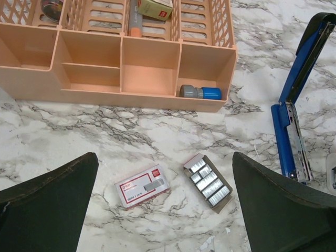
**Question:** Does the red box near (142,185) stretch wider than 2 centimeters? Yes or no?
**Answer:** yes

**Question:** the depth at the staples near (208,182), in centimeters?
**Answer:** Roughly 33.8 centimeters.

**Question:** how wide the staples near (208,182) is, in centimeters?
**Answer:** The staples near (208,182): about 4.4 centimeters.

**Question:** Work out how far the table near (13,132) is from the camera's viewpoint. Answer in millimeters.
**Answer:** 322 millimeters from the camera.

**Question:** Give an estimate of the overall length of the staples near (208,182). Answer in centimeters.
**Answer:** Around 8.5 centimeters, longest side.

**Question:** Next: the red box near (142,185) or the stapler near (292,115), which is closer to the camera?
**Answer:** It looks like the red box is nearer.

